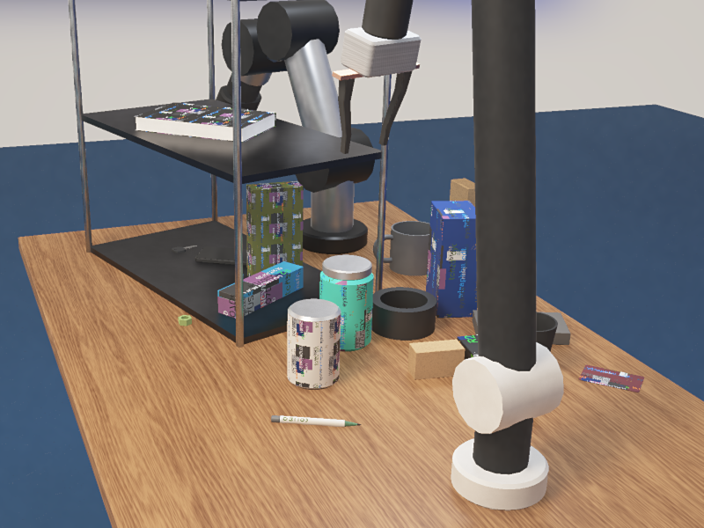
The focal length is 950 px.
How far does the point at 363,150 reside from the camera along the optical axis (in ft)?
5.05

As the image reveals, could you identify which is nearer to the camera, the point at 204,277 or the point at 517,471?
the point at 517,471

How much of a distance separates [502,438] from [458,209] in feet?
1.88

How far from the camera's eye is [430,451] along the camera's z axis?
46.76 inches

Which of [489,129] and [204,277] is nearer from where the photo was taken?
[489,129]

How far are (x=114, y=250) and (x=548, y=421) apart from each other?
0.92 meters

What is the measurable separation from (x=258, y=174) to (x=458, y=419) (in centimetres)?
45.2

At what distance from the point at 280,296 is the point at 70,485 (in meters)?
1.07

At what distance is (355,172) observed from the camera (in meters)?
1.83

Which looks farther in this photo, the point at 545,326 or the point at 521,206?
the point at 545,326

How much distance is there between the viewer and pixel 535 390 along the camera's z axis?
1045mm

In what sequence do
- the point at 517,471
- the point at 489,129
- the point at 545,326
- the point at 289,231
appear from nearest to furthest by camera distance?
the point at 489,129 < the point at 517,471 < the point at 545,326 < the point at 289,231

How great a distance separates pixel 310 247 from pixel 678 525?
3.171 ft

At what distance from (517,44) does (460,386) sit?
380 millimetres

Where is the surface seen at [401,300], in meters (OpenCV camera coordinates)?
(0.082, 0.060, 1.565)

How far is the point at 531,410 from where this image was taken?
105.1cm

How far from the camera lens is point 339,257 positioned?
145.6 cm

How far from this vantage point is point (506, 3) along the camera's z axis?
94.8cm

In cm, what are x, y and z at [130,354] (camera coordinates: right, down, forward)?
(-32.9, 13.4, 141.9)

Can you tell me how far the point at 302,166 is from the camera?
56.45 inches

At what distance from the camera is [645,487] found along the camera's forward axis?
1.13m

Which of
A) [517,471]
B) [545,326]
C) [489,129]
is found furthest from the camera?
[545,326]

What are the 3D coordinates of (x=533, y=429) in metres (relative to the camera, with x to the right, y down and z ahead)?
(0.237, 0.217, 1.246)
